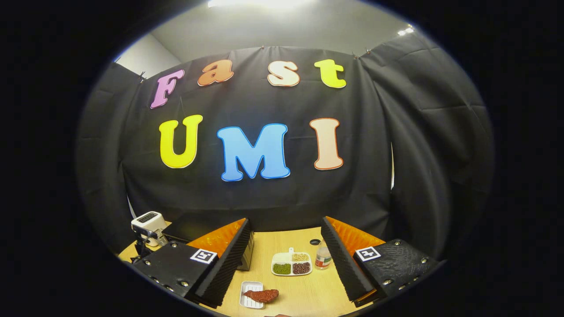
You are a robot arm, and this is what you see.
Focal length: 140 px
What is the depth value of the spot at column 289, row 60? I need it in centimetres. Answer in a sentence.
The z-distance from the camera to the spot at column 289, row 60 is 67 centimetres.
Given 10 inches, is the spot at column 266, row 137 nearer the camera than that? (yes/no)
No
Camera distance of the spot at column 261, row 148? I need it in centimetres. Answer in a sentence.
Seen from the camera, the spot at column 261, row 148 lies at a depth of 68 centimetres.
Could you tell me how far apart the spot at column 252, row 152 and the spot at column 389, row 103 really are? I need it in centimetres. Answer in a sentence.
The distance from the spot at column 252, row 152 to the spot at column 389, row 103 is 86 centimetres.
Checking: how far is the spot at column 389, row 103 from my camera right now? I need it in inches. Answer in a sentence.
The distance between the lens and the spot at column 389, row 103 is 23 inches.
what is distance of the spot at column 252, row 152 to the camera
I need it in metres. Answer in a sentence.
The spot at column 252, row 152 appears at a camera distance of 0.68 metres.
